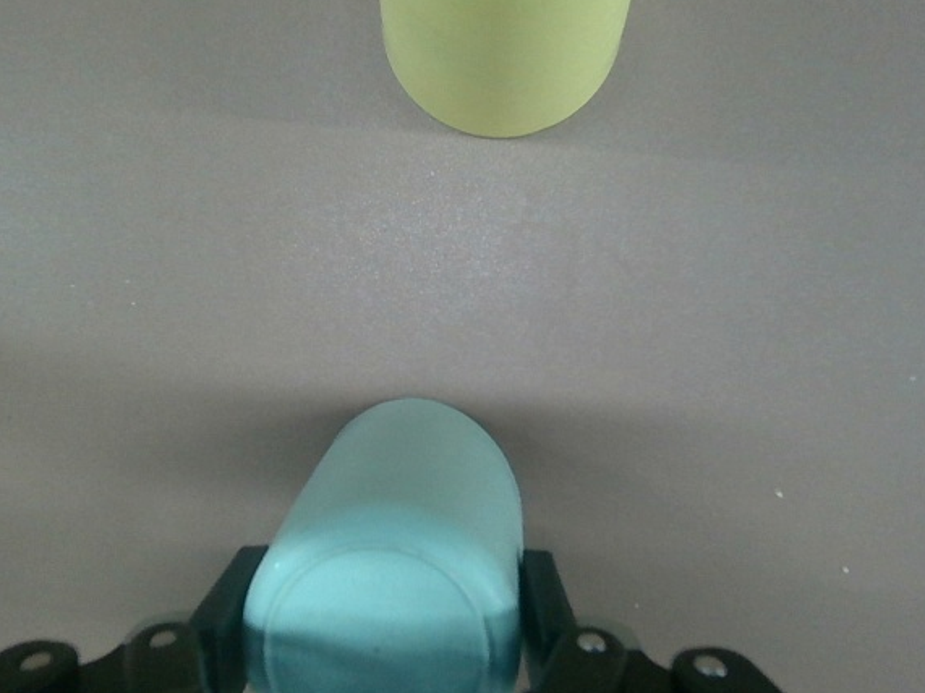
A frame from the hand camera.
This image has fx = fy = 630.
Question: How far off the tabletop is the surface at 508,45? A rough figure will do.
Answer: 5 centimeters.

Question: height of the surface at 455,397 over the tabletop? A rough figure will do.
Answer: 0 centimeters.

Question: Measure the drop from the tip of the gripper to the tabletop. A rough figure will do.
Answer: 4 centimeters.

